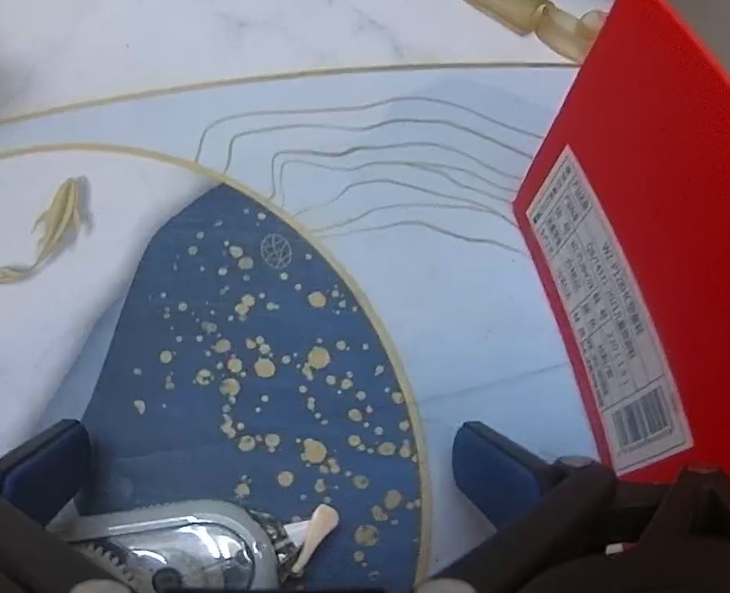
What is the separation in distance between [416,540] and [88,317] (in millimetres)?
123

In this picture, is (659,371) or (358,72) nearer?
(659,371)

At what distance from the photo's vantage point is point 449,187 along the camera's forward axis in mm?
224

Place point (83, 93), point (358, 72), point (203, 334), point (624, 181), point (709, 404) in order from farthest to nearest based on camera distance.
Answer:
1. point (358, 72)
2. point (83, 93)
3. point (203, 334)
4. point (624, 181)
5. point (709, 404)

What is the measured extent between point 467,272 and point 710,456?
0.106m

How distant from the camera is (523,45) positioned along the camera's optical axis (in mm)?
282

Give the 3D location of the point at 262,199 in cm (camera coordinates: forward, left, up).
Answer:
(20.5, 3.6, 3.5)

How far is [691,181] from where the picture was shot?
13.0 centimetres

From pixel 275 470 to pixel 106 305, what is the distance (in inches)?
2.98

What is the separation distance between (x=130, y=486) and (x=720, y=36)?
0.237 meters

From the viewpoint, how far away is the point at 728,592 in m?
0.054

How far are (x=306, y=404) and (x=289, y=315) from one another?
0.099 ft

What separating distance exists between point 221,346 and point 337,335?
0.037 m

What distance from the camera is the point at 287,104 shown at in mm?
231

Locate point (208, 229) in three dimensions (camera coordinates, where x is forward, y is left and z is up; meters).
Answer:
(0.196, 0.053, 0.023)

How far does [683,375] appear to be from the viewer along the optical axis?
0.141 meters

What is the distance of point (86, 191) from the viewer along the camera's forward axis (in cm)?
19.5

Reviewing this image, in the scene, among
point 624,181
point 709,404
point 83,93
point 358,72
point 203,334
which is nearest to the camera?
point 709,404

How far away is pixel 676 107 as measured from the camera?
129mm

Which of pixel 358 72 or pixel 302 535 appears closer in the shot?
pixel 302 535

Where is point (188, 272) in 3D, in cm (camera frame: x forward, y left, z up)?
(18.7, 5.8, 0.8)

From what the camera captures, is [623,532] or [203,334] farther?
[203,334]

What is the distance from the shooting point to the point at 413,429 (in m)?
0.175
